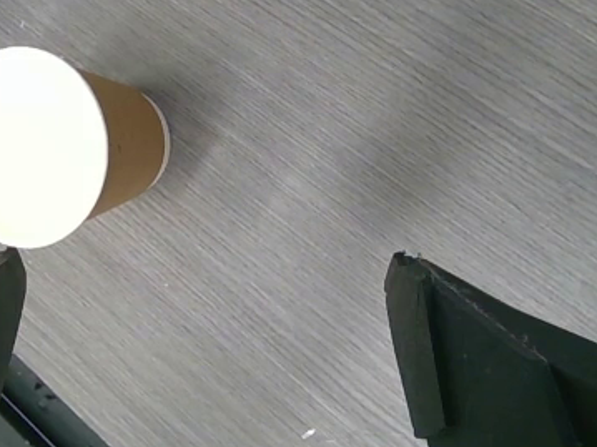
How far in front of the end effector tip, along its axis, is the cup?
~11.2 centimetres.
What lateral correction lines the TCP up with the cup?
Left 6.9 centimetres.
